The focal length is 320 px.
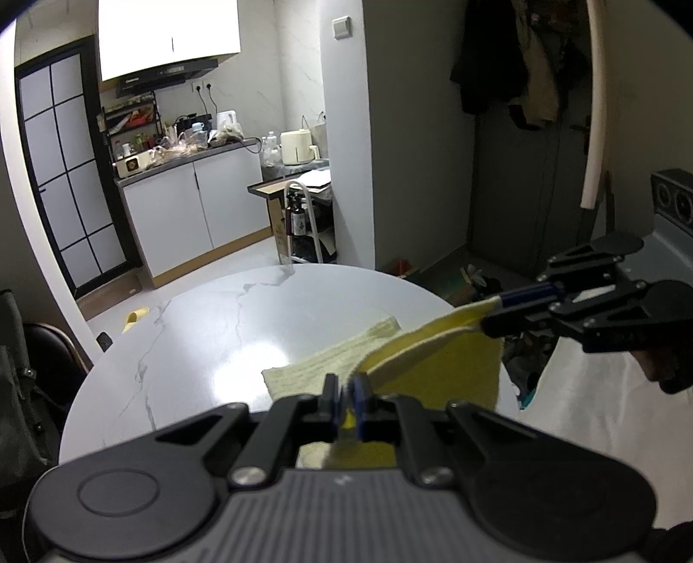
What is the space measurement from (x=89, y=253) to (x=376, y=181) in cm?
194.9

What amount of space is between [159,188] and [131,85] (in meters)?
0.69

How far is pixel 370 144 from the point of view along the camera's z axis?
40.18 inches

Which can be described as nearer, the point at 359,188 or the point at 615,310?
the point at 615,310

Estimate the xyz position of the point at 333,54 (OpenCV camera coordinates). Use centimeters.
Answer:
(-3.1, -87.8, 93.4)

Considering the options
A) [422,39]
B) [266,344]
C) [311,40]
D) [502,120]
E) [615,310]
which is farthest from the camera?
[311,40]

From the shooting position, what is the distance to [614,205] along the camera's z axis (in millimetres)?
856

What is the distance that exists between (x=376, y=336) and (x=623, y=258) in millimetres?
271

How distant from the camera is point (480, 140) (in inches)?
53.44

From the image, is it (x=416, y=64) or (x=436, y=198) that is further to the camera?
(x=436, y=198)

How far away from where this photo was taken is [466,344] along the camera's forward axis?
7.67 inches

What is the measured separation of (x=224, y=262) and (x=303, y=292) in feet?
5.50

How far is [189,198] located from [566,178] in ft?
6.36

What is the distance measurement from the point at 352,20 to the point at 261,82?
159.4 cm

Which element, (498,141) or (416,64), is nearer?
(416,64)

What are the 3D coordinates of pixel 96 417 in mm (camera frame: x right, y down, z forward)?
(-286, 135, 287)

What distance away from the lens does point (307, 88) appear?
202.7cm

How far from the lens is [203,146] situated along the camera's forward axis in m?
1.68

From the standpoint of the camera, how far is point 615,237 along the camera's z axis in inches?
7.24

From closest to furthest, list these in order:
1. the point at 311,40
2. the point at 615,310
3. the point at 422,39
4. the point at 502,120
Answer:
the point at 615,310 < the point at 422,39 < the point at 502,120 < the point at 311,40

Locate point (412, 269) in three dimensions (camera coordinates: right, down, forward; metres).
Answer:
(0.310, -0.144, 1.449)

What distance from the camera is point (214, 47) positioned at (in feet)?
4.66

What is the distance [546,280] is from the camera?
7.45 inches
